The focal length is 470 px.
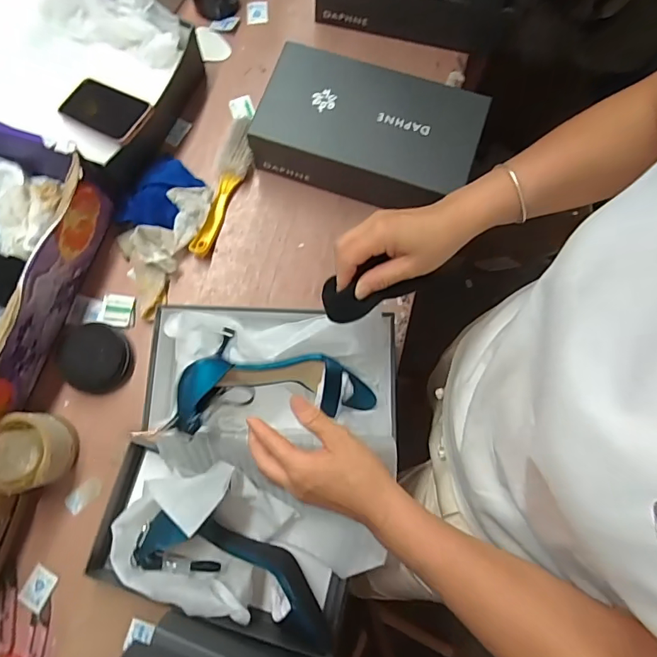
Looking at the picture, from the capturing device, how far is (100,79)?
667 millimetres

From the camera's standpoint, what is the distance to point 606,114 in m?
0.415

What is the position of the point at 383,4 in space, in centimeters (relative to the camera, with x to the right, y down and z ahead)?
(8.5, -50.7, 70.2)

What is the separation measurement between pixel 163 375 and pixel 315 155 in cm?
35.3

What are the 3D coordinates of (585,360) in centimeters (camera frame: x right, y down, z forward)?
(14.9, 1.7, 29.1)

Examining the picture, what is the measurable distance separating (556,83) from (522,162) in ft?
2.396

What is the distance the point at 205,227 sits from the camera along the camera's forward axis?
0.664m

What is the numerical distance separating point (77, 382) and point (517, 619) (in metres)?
0.538

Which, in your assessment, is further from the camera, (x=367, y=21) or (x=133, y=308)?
(x=367, y=21)

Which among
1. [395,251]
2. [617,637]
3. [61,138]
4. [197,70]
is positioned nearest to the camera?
[617,637]

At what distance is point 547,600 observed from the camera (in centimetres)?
36.2

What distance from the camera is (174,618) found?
1.721ft

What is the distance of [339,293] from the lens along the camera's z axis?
17.77 inches

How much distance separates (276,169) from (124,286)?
0.977 feet

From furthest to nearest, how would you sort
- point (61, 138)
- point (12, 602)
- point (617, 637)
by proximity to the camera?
point (61, 138) > point (12, 602) > point (617, 637)

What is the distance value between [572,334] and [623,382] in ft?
0.155

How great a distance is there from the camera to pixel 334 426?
431 millimetres

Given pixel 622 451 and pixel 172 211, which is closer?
pixel 622 451

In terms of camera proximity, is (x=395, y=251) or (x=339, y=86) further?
(x=339, y=86)

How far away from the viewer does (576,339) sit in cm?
30.0

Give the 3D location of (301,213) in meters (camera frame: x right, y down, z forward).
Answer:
(-0.042, -0.174, 0.690)

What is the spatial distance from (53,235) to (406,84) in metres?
0.500

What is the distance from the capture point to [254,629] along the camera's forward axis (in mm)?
562
